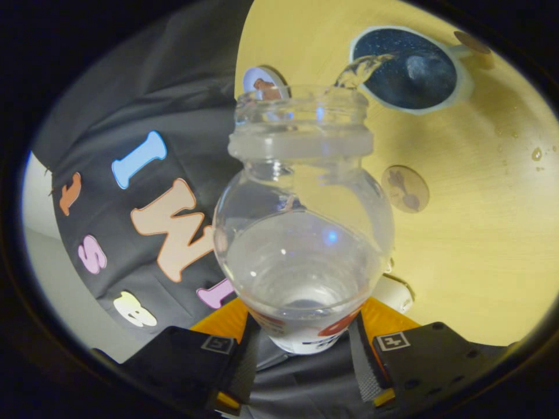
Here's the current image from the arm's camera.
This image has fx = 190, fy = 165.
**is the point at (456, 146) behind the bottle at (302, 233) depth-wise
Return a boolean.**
true

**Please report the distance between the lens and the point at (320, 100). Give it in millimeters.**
49 mm

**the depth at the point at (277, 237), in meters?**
0.063 m

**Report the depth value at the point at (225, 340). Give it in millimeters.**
66 mm

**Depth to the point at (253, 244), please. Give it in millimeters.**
65 mm

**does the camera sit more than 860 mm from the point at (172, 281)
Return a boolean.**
false

